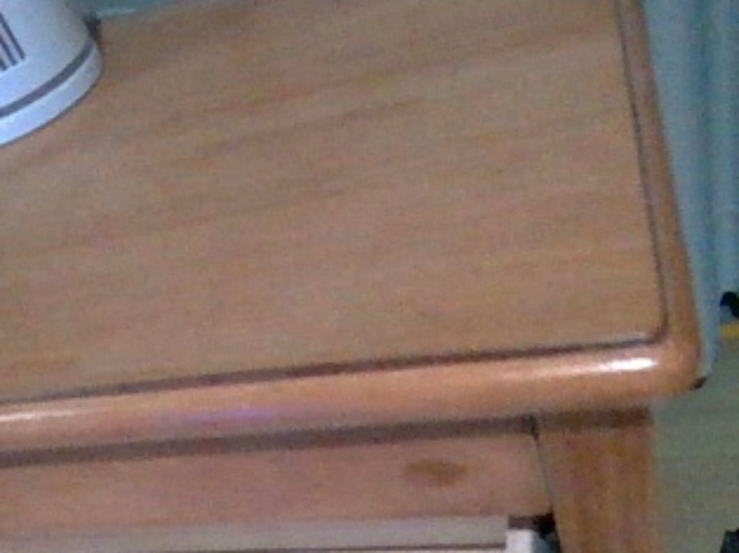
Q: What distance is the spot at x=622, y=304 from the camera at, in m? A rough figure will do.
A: 0.31
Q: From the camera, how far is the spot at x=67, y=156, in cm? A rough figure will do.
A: 52
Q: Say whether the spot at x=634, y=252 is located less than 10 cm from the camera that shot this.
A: no
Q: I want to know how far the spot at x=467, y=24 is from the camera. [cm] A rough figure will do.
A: 50
